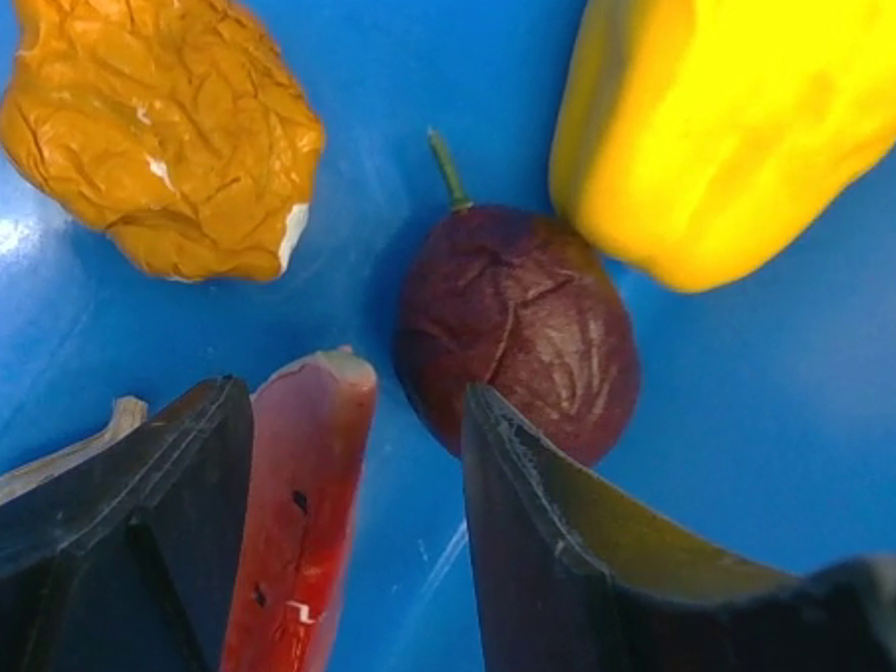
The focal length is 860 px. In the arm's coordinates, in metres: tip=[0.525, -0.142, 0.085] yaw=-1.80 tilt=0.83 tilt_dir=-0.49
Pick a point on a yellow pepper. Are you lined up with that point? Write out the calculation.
Yellow pepper: at (766, 30)
Where the gripper would land if lowered vertically: (343, 389)
Error right in the picture ≈ 0.088 m
Error up in the picture ≈ 0.069 m
Picture right, in the arm's axes = (cos(yaw), sin(yaw)) = (cos(-1.80), sin(-1.80)) = (-0.227, -0.974)
Picture up, in the arm's axes = (-sin(yaw), cos(yaw)) = (0.974, -0.227)
Move = error right * picture right + error up * picture up = 0.088 * (-0.227, -0.974) + 0.069 * (0.974, -0.227) = (0.047, -0.101) m
Goal = tip + move = (0.525, -0.142) + (0.047, -0.101) = (0.572, -0.243) m
Length of the move = sqrt(0.047^2 + (-0.101)^2) = 0.111 m
Lined up (within 0.02 m)? 0.111 >= 0.02, so no
